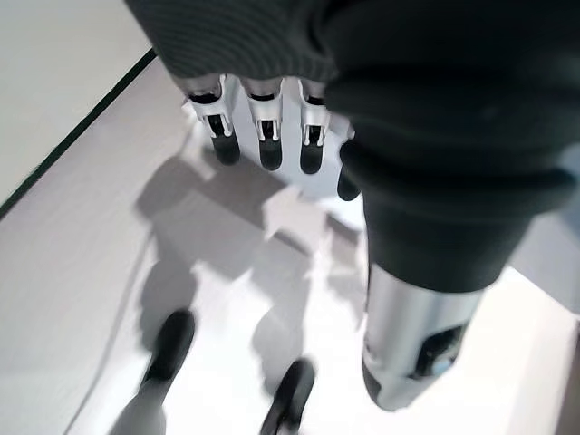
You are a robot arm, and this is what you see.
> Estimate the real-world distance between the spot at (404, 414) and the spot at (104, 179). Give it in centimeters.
85.5
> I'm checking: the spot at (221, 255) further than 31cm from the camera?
yes
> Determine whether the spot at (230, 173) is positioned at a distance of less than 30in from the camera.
yes
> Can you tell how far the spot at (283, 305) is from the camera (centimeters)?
62.8
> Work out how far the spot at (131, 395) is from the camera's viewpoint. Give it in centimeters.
53.3
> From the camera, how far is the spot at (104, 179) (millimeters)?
546
